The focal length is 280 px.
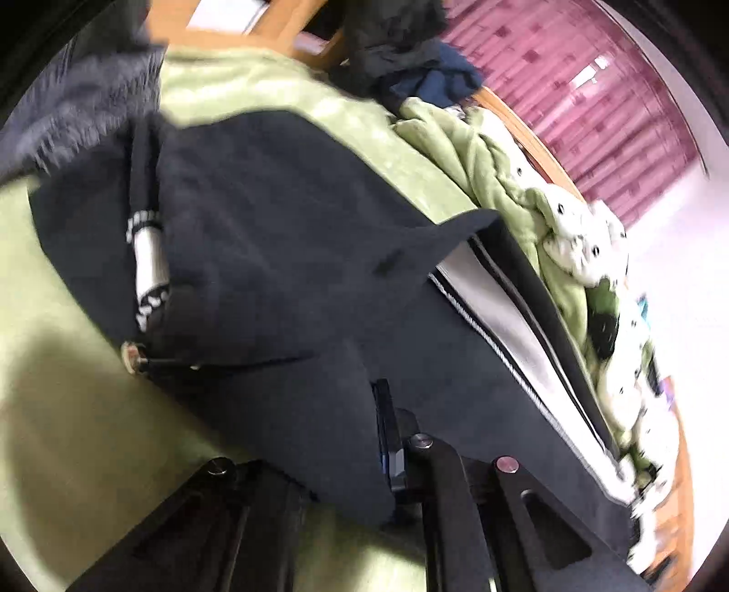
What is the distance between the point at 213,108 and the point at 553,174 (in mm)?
876

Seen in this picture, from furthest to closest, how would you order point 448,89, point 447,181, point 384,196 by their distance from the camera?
point 448,89 → point 447,181 → point 384,196

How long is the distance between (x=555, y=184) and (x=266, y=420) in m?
0.939

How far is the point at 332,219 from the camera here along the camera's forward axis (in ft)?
0.482

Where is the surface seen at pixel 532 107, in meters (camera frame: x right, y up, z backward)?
(1.257, 1.513, -1.310)

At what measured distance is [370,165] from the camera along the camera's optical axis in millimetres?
218

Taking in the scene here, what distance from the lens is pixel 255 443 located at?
2.65 inches

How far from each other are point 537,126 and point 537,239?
1775 millimetres

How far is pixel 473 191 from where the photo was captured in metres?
0.495

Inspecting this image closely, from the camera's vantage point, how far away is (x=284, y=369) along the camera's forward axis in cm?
8.1

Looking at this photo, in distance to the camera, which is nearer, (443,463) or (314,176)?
(443,463)

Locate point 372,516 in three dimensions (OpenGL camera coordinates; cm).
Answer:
(0.4, -5.8, -6.7)

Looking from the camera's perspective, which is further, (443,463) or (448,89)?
(448,89)

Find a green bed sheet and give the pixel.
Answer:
(59, 410)

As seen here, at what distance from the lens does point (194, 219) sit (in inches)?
3.17

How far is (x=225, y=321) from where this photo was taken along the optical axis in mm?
74

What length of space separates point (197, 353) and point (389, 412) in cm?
6.3

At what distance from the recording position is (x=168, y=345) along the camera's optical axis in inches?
2.66
